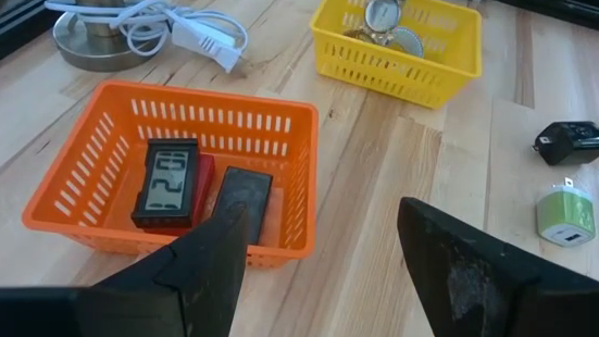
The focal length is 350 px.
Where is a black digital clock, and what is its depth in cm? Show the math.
Pixel: (164, 204)
Edge pixels: (143, 180), (195, 186)
Size in the image = sqrt((195 - 143)^2 + (186 - 180)^2) = 52 px
Actual size ≈ 3.4 cm
Distance from the camera = focal length * actual size / size in the image = 350 * 3.4 / 52 = 22.9 cm
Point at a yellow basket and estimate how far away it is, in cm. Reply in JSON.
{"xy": [417, 79], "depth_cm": 31.8}
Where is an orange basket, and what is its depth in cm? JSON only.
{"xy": [253, 130], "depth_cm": 26.7}
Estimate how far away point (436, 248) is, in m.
0.084
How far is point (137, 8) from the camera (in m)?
0.293
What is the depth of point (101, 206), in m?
0.240
